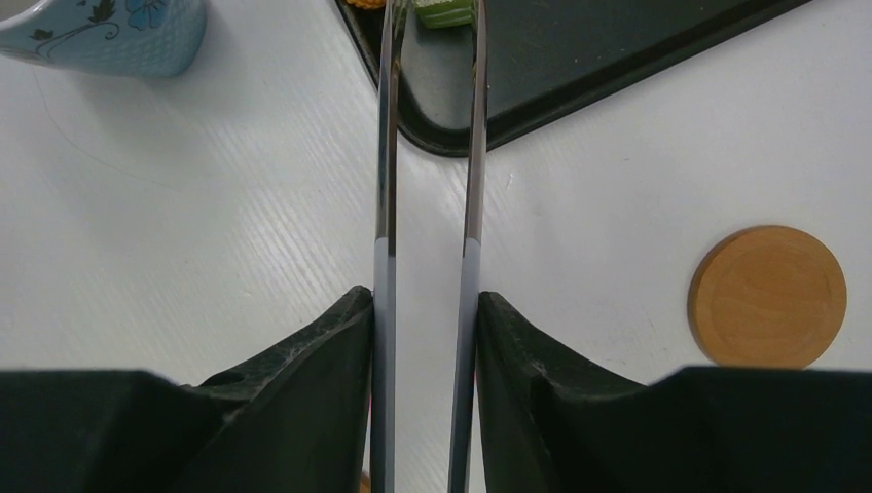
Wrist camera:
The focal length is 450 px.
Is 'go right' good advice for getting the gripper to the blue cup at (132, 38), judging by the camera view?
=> no
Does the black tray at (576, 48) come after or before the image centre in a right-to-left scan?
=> before
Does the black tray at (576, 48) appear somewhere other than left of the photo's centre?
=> yes
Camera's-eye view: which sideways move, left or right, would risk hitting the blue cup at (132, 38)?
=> left
